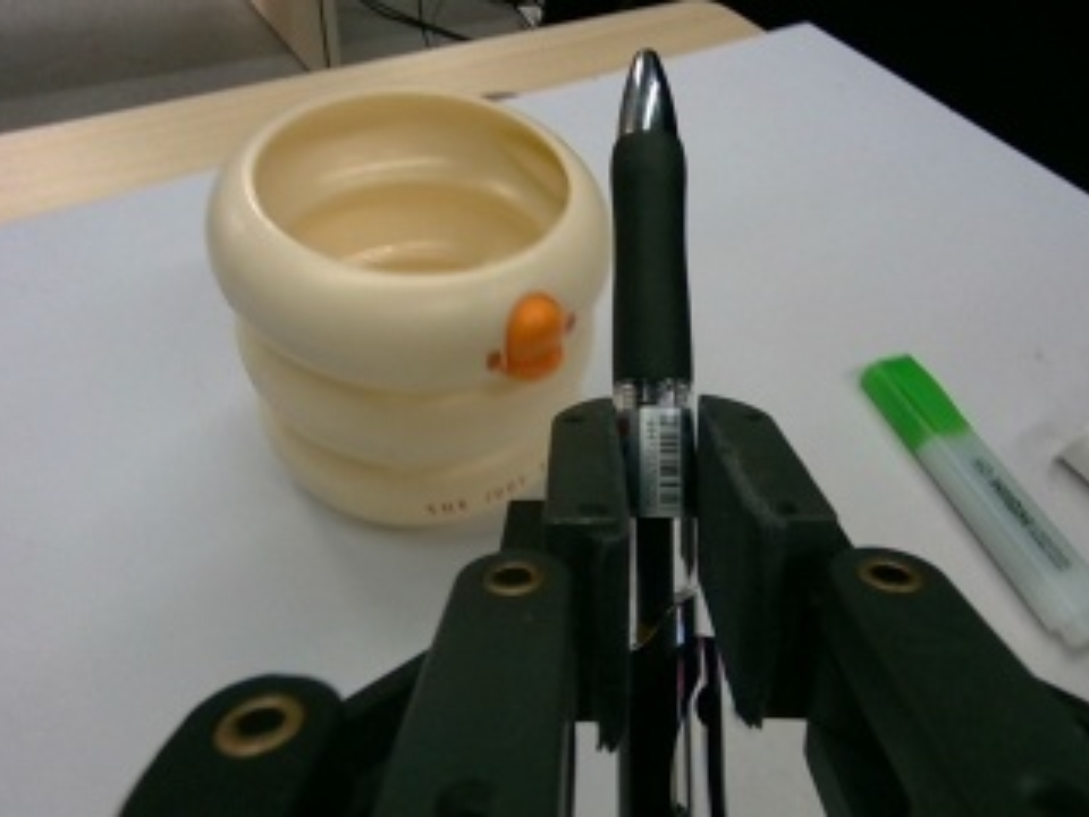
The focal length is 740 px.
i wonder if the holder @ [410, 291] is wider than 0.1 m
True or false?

False.

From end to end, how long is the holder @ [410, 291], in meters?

Around 0.124 m.

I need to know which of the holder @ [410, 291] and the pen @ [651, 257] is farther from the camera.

The holder.

